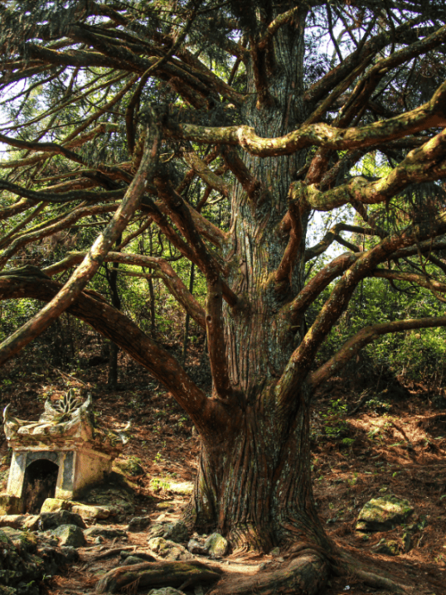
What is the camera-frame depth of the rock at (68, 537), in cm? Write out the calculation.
Edge pixels: (50, 532), (84, 537)
Physical size parallel to the image plane ≈ 34.9 cm
Size in the image = √((84 − 50)² + (537 − 532)²) = 34 px
Focal length ≈ 540 px
Distance = focal length × physical size ÷ size in the image = 540 × 34.9 ÷ 34 = 554.3 cm
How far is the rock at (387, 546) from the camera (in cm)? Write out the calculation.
Edge pixels: (372, 546), (402, 551)
Physical size parallel to the image plane ≈ 38.2 cm
Size in the image = √((402 − 372)² + (551 − 546)²) = 30 px
Distance = focal length × physical size ÷ size in the image = 540 × 38.2 ÷ 30 = 687.6 cm
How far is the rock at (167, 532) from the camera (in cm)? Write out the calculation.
Edge pixels: (151, 528), (189, 535)
Physical size parallel to the image plane ≈ 38.1 cm
Size in the image = √((189 − 151)² + (535 − 528)²) = 39 px
Distance = focal length × physical size ÷ size in the image = 540 × 38.1 ÷ 39 = 527.5 cm
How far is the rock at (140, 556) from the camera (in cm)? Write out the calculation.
Edge pixels: (121, 557), (155, 557)
Physical size parallel to the image plane ≈ 30.9 cm
Size in the image = 155 − 121 = 34 px
Distance = focal length × physical size ÷ size in the image = 540 × 30.9 ÷ 34 = 490.8 cm
